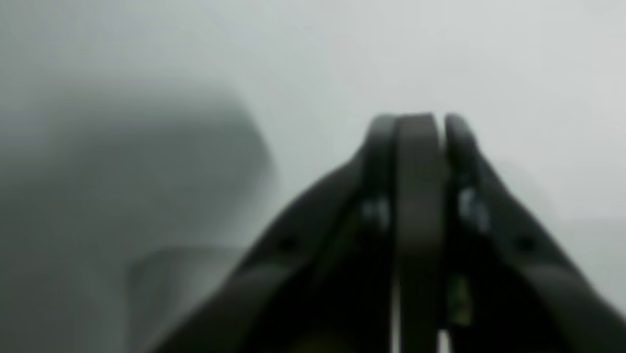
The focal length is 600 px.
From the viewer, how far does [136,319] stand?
191mm

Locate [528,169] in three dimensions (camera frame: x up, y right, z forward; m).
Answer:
(0.002, 0.060, 0.160)

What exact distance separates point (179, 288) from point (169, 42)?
0.072 meters

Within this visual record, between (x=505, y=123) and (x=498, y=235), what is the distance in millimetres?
83

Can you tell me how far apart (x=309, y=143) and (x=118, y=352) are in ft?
0.291

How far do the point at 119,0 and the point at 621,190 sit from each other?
0.148 m

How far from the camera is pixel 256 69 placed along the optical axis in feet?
0.551

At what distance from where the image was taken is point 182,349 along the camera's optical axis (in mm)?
71

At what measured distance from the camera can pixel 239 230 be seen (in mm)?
179

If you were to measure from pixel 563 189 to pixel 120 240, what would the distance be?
12.9 cm

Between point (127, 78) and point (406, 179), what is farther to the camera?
point (127, 78)

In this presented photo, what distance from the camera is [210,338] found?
0.237 ft

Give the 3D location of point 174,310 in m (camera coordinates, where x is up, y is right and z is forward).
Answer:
(-0.040, -0.040, 0.188)

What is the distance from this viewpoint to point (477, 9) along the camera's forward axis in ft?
0.506

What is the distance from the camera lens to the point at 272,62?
0.167 m

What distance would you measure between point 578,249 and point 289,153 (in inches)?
3.41

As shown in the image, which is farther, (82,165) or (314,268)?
(82,165)

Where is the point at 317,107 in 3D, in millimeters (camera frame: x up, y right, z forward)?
(19, 2, 167)

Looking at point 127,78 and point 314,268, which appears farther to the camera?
point 127,78

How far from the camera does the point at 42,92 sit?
181 millimetres

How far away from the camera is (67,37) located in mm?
177
